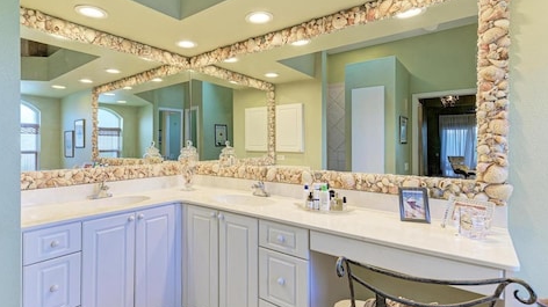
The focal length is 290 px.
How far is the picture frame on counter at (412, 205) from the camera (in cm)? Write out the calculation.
Edge pixels: (414, 187), (414, 222)
Physical size ≈ 18.6 cm
Size in pixels = 222 - 187 = 35 px
Depth = focal length * physical size / size in pixels = 290 * 18.6 / 35 = 154.1 cm
